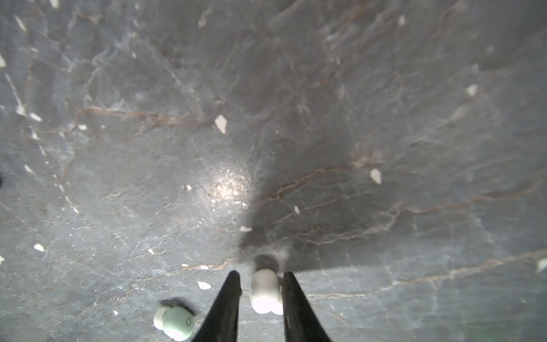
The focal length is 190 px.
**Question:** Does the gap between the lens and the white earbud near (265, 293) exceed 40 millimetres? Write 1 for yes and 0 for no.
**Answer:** 1

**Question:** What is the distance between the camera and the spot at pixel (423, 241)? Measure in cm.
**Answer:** 8.0 centimetres

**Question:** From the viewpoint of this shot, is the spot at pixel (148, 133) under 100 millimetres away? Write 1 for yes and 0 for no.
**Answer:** 1

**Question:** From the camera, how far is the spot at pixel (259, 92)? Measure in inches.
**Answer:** 2.5 inches

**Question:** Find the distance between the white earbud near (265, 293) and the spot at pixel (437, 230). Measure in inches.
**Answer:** 3.1 inches

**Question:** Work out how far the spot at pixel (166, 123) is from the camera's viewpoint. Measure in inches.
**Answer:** 2.9 inches

